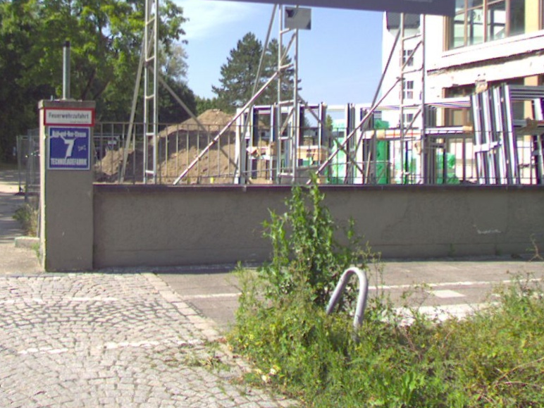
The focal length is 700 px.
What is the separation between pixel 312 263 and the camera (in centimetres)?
901

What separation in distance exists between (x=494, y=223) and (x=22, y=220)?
29.1 feet

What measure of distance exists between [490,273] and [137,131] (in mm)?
4508

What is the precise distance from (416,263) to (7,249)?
18.0ft

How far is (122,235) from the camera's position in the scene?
8.33m

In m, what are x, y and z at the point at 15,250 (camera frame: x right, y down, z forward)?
(-3.55, 0.64, 9.38)

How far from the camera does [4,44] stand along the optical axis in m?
42.3

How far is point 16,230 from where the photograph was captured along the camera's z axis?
12.2 m

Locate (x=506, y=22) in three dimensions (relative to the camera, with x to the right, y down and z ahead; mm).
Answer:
(11645, -8987, 37383)

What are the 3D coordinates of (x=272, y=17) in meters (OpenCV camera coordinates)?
(-0.01, -2.65, 10.22)

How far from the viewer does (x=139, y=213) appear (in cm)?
839

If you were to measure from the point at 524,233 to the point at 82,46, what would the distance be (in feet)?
84.2

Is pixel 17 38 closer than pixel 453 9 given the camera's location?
No

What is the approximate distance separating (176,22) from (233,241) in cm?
2745

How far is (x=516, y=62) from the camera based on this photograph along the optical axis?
3028cm

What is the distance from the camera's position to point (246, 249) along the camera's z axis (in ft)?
29.4

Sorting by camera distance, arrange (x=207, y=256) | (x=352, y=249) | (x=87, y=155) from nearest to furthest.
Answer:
(x=352, y=249), (x=87, y=155), (x=207, y=256)

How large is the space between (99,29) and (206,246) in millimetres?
25964

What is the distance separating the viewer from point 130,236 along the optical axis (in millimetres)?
8372

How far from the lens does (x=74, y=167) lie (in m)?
7.95

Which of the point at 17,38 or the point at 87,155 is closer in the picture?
the point at 87,155

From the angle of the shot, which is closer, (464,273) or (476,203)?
(464,273)

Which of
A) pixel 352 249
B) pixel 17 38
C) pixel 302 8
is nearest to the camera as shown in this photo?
pixel 352 249
